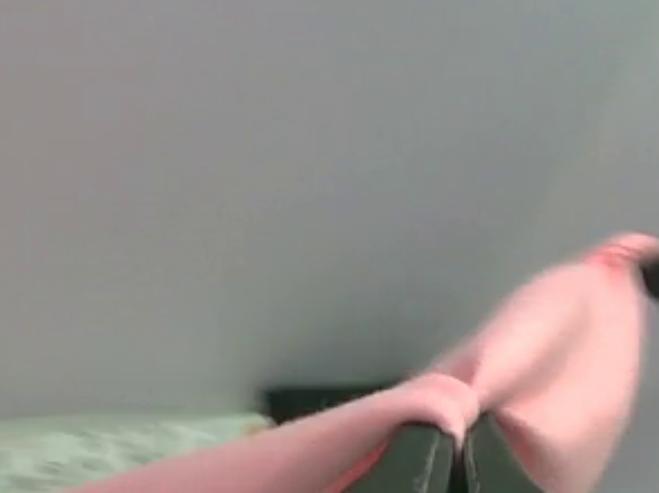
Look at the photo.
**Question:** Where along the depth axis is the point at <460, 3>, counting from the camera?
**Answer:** 82.8 cm

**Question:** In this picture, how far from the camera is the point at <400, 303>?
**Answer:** 109.2 cm

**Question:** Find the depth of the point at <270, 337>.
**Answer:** 99.2 cm

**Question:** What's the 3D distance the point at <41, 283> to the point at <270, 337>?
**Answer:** 28.1 cm

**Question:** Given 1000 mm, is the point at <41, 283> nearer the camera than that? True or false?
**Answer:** true

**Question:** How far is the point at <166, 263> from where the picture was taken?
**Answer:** 84.5 cm

